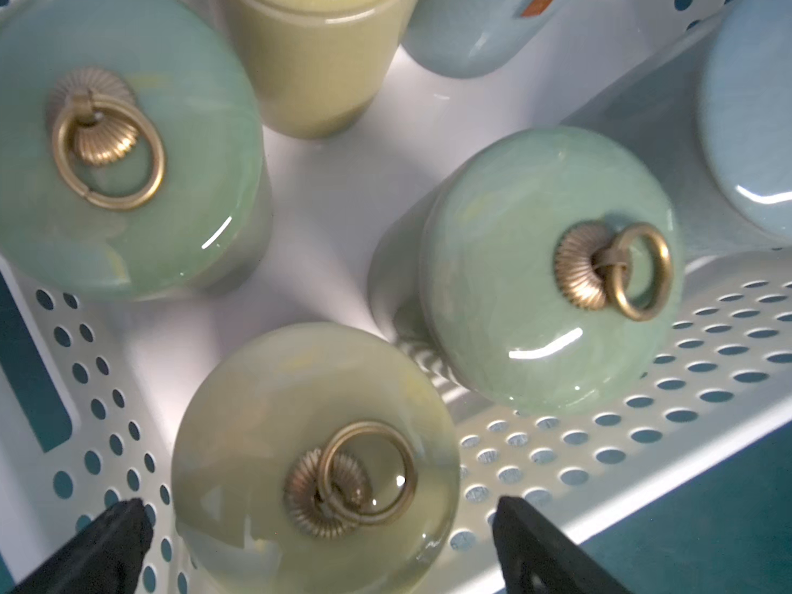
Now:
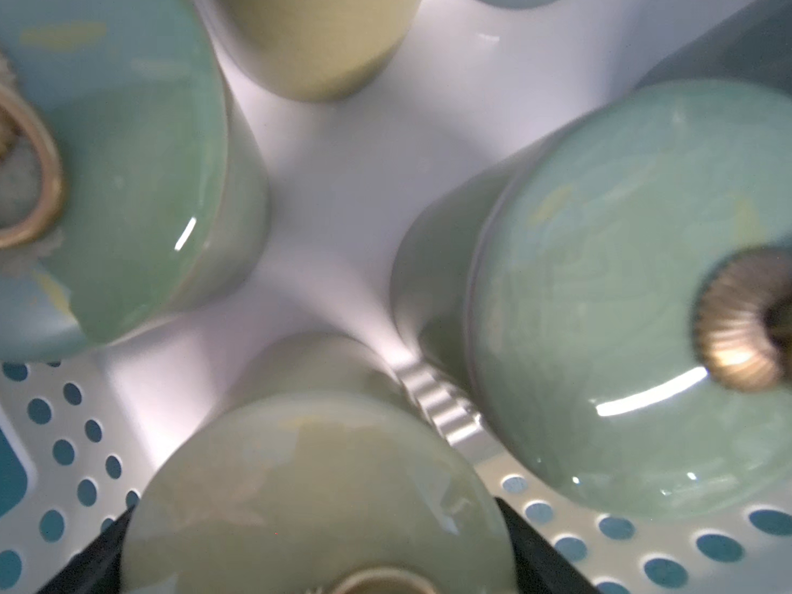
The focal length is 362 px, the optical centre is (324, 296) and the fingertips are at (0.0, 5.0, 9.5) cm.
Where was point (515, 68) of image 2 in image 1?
[460, 120]
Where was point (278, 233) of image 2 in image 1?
[277, 242]
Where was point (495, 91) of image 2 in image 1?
[445, 135]
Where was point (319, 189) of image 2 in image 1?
[311, 206]
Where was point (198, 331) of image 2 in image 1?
[208, 321]
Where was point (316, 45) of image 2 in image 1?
[314, 97]
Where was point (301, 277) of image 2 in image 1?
[295, 276]
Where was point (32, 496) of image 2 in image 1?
[77, 436]
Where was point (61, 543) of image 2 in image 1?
[99, 477]
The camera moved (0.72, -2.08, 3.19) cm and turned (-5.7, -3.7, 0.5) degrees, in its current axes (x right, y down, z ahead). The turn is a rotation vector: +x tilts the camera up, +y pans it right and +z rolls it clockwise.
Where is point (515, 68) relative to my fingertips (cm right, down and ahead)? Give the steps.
Match in image 1: (460, 120)
Lens distortion: small
Corrected for the turn = (460, 120) rotated by (5.7, 3.7, -0.5) degrees = (494, 66)
Parallax in x = 494 - 515 = -21 px
Pixels from centre = 494 - 324 = 170 px
Depth = (focal length * move right - pixels from centre * move ahead) / parallax = (362 * 0.72 - 170 * 3.19) / (-21) = (260.64 - 542.3) / (-21) = -281.66 / (-21) = 13.4 cm
Right of the camera ~ 7.1 cm
Down from the camera ~ -7.9 cm
Offset = (right, down, depth) - fingertips = (7.1, -7.9, 13.4) - (0.0, 5.0, 9.5) = (7.1, -12.9, 3.9) cm
Between the fingers? no
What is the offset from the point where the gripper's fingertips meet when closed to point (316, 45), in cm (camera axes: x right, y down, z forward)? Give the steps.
Match in image 1: (314, 97)
Lens distortion: small
Corrected for the turn = (314, 97) rotated by (5.7, 3.7, -0.5) degrees = (336, 47)
Parallax in x = 336 - 316 = 20 px
Pixels from centre = 336 - 324 = 12 px
Depth = (focal length * move right - pixels from centre * move ahead) / parallax = (362 * 0.72 - 12 * 3.19) / 20 = (260.64 - 38.28) / 20 = 222.36 / 20 = 11.1 cm
Right of the camera ~ -0.2 cm
Down from the camera ~ -7.2 cm
Offset = (right, down, depth) - fingertips = (-0.2, -7.2, 11.1) - (0.0, 5.0, 9.5) = (-0.2, -12.2, 1.6) cm
Between the fingers? no
